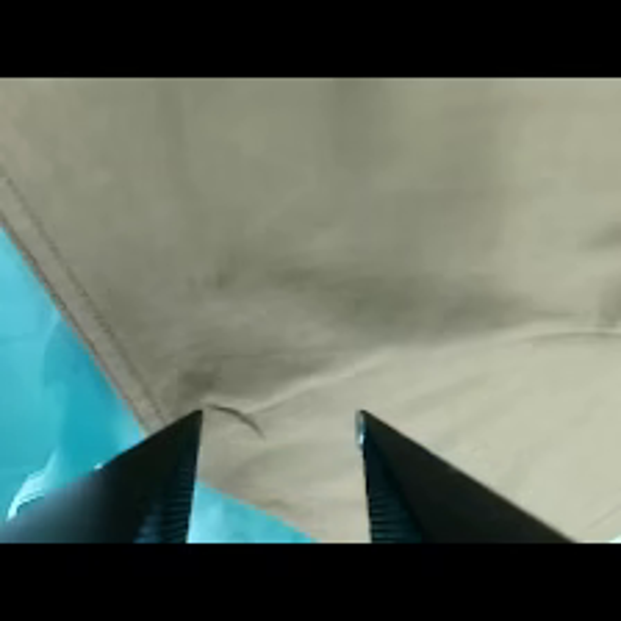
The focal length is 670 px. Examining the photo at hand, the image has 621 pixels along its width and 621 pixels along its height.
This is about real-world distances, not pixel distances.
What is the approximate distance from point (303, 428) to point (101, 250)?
0.091 meters

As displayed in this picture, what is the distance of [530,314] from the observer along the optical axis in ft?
0.731

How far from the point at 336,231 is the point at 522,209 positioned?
0.191ft

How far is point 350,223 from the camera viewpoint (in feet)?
0.629

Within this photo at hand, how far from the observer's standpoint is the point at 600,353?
0.239 meters

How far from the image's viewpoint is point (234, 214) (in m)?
0.183

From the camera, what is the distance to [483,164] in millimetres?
192

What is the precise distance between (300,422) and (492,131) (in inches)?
4.31

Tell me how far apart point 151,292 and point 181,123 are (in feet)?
0.159

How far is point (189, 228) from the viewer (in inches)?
7.18

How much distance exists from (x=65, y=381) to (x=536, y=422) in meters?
0.169

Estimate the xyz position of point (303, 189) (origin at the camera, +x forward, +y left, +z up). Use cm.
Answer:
(18.4, -0.4, 3.6)

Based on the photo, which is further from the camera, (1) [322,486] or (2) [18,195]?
(1) [322,486]

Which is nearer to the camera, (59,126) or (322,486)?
(59,126)

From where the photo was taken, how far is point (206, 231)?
18.4 centimetres

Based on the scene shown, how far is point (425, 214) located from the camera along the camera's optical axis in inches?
7.70

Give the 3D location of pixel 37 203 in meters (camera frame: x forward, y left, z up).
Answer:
(0.171, 0.065, 0.030)

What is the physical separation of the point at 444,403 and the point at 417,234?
0.068 meters

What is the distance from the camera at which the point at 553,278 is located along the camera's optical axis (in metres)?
0.217

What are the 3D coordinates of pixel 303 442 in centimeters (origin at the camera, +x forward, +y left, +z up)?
(23.0, -0.5, -4.2)
